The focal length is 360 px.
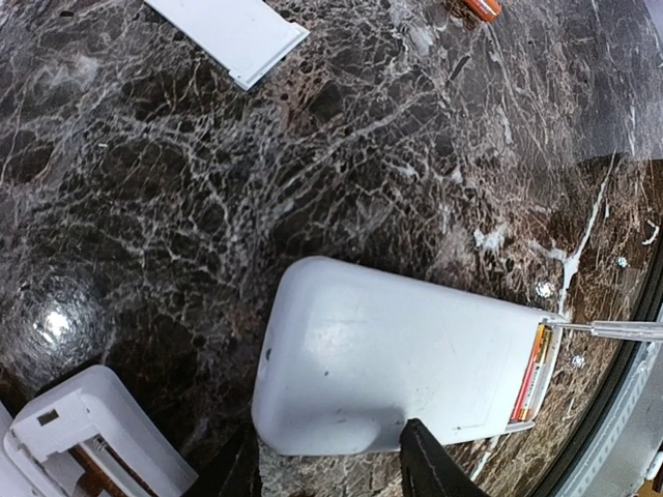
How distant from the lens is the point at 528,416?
13.0 cm

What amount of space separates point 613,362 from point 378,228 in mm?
235

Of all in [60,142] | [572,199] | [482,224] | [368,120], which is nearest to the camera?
[60,142]

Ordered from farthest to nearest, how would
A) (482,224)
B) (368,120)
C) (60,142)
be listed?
(482,224)
(368,120)
(60,142)

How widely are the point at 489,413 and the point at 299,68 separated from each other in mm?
133

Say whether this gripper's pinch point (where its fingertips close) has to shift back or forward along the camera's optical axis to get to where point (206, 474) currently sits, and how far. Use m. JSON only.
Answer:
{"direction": "back", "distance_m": 0.029}

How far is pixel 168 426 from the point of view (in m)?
0.088

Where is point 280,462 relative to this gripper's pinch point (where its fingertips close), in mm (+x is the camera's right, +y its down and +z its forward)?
(-16, 16, 9)

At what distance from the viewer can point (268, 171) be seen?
94 millimetres

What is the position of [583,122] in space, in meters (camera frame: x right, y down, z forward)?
(0.146, -0.071, 0.153)

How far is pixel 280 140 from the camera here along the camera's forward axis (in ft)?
0.309

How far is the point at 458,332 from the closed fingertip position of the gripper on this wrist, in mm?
49

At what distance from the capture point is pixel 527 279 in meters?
0.138

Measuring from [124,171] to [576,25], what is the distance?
25.3 centimetres

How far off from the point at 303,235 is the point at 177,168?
0.127ft

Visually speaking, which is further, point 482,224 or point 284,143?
point 482,224

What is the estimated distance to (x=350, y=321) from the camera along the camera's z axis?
8.7cm

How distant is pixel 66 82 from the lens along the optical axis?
7.1 centimetres

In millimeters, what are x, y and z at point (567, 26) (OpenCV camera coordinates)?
(146, -133, 147)

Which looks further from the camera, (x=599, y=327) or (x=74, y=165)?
(x=599, y=327)

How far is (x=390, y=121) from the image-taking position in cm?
10.6

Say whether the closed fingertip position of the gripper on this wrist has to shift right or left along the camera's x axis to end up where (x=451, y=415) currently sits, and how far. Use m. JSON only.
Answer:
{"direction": "right", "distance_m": 0.040}

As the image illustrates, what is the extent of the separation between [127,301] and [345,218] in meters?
0.065

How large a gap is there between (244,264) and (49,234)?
0.055 metres

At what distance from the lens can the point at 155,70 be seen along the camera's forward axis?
8.0 cm

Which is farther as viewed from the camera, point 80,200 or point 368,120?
point 368,120

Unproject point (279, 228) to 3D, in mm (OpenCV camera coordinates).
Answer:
(-12, -6, 96)
